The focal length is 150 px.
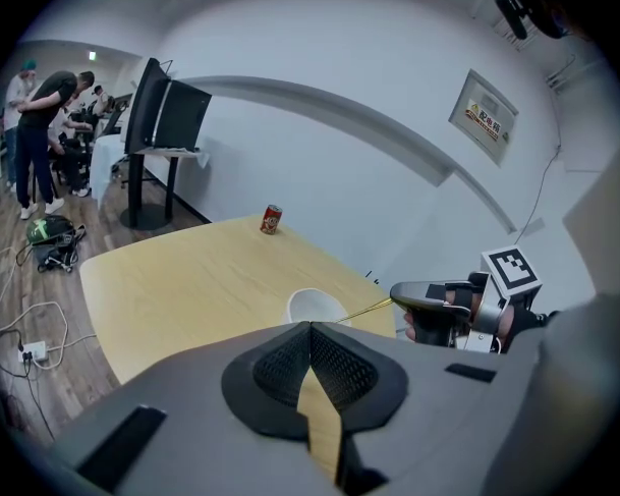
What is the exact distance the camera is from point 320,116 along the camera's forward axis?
0.870 meters

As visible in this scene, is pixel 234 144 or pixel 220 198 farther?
pixel 220 198

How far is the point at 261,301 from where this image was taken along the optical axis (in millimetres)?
275

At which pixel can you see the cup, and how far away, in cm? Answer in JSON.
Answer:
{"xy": [311, 305], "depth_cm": 24.3}

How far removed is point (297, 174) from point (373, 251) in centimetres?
77.3

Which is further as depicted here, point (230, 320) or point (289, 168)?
point (289, 168)

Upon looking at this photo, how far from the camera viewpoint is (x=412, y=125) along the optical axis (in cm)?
62.3

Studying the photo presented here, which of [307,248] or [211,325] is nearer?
[211,325]

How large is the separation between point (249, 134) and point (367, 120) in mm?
904

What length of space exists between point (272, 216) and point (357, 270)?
86.8 centimetres

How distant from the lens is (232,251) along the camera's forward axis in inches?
13.68

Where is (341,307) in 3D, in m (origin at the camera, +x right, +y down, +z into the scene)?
(0.051, 0.095, 0.235)

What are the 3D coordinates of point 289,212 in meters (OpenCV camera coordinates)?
(-0.155, -0.273, 1.146)

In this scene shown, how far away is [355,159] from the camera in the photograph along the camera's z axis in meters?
0.906

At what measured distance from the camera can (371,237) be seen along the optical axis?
103.2 centimetres

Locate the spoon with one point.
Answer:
[367,311]

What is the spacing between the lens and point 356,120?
0.820m

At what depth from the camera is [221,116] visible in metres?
1.036

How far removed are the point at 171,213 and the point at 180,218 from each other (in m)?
0.111
